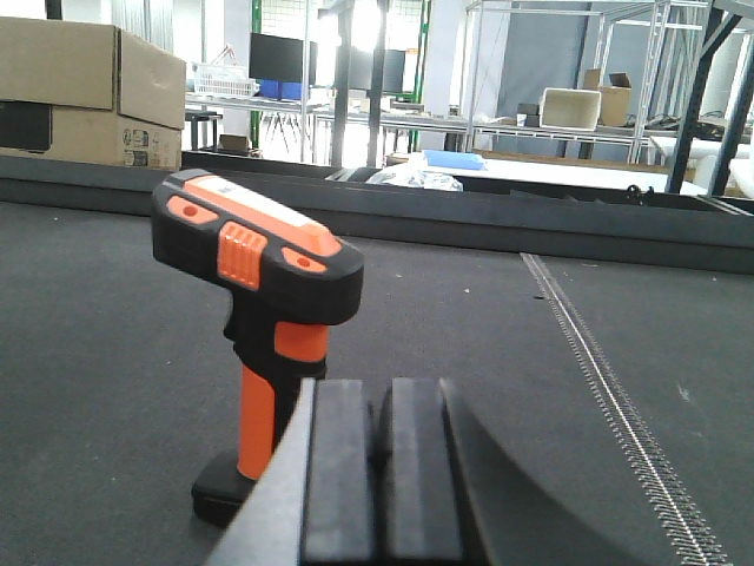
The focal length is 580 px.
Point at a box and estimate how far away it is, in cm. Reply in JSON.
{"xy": [108, 85], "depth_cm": 94.1}
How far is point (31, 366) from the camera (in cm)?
48.3
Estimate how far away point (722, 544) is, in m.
0.345
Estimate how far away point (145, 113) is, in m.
1.052
